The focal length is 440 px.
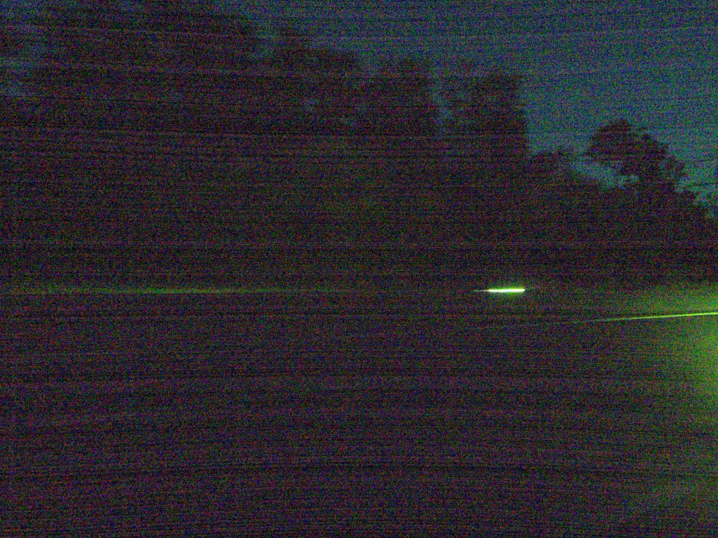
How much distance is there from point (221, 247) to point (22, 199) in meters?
13.5

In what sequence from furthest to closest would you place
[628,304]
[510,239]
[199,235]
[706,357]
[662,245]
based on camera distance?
[662,245], [510,239], [199,235], [628,304], [706,357]

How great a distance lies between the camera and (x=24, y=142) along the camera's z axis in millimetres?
38923

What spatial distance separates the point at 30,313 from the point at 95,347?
4.28ft

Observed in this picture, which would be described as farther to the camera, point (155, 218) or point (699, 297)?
point (155, 218)

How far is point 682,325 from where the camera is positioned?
12.8 metres

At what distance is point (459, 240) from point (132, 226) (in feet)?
85.7

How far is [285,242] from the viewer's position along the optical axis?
33.9 m

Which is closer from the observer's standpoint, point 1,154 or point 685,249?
point 1,154

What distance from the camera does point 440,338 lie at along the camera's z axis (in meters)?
9.75

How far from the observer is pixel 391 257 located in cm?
3919

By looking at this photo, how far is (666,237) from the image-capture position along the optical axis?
196 feet

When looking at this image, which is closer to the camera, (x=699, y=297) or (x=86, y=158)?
(x=699, y=297)

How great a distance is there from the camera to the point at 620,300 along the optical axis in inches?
644

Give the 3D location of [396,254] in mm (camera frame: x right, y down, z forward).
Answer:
(3373, -1186, 38580)

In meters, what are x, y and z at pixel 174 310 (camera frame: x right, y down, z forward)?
(-3.75, 0.83, 9.25)

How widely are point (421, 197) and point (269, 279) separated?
14.5 m

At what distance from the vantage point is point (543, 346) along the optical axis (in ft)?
29.2

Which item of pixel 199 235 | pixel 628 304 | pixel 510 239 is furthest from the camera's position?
pixel 510 239

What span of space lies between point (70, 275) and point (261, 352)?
26176 millimetres

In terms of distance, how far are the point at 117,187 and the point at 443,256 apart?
29345 mm

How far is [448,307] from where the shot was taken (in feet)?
41.3

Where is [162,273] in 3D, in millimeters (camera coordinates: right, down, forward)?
(-13406, 280, 31086)
